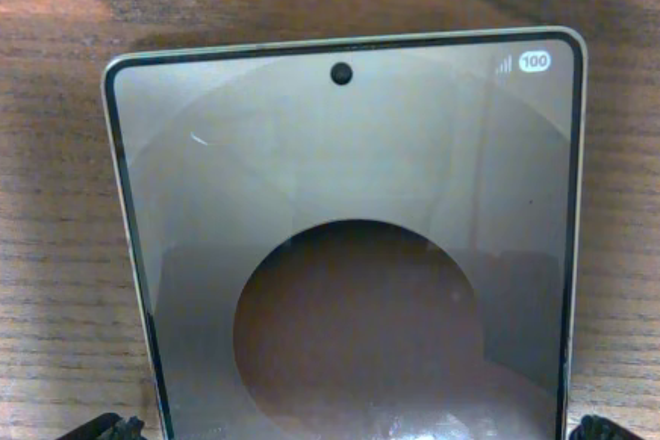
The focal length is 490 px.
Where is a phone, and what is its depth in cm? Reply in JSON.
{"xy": [350, 170], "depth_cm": 8.9}
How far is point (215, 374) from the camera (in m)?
0.099
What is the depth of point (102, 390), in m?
0.101
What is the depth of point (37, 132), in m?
0.088
